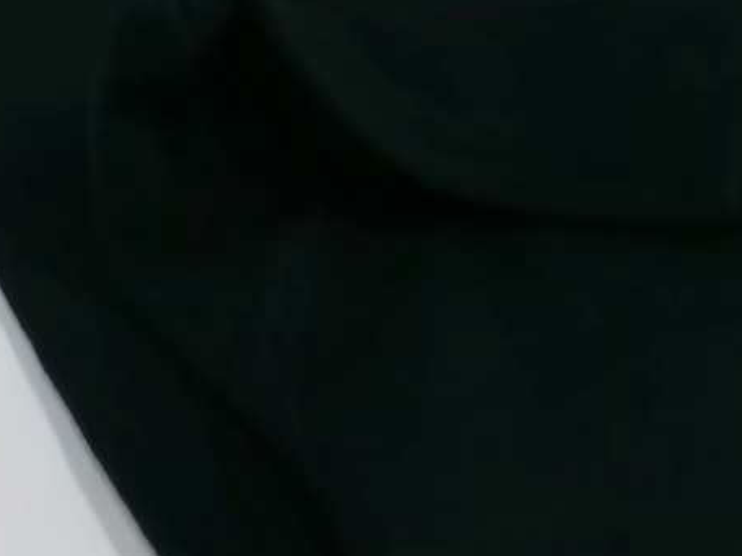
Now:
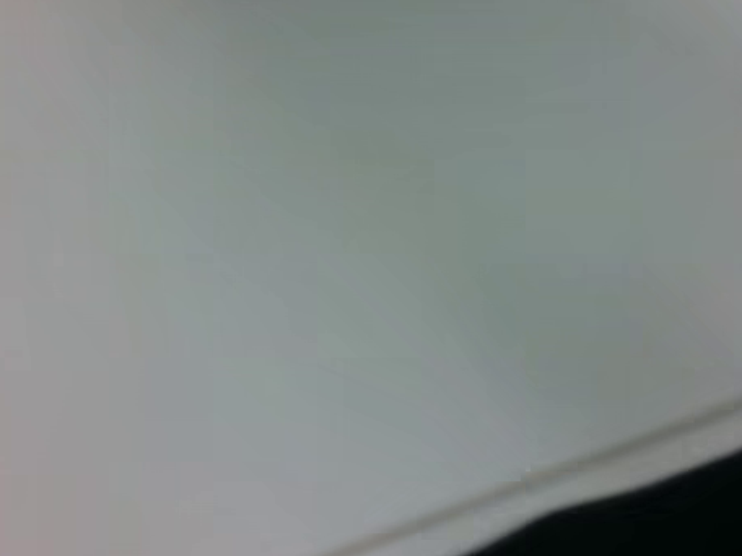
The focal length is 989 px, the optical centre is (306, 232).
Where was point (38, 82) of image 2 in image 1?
out of view
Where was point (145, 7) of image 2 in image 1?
out of view
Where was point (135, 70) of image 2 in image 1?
out of view
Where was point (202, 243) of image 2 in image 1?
out of view
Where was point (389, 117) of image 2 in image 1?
out of view
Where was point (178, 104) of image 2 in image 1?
out of view
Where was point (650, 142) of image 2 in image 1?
out of view
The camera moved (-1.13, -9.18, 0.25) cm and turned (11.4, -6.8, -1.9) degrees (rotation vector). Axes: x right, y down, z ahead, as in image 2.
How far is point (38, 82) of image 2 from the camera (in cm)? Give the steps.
Same point in image 1: out of view, so can't triangulate
Estimated depth ≈ 55.3 cm
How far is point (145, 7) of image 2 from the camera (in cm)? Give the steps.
Same point in image 1: out of view, so can't triangulate
Estimated depth ≈ 62.2 cm
